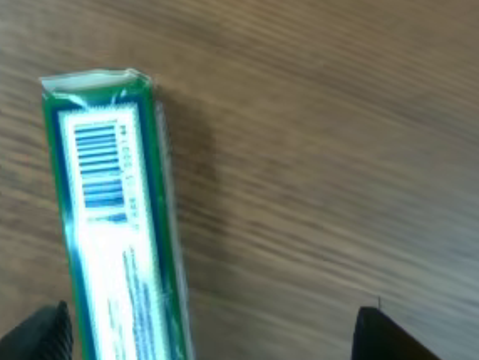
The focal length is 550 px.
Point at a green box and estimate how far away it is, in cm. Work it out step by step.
Location: (103, 108)
Edges: (68, 262), (178, 248)
Apparent span = sqrt((178 - 68)^2 + (262 - 248)^2) = 111 px
Real span: about 2.5 cm
Distance from the camera = focal length * real span / apparent span = 550 * 2.5 / 111 = 12.4 cm
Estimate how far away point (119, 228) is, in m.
0.121
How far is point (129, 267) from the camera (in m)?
0.122
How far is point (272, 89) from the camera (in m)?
0.160
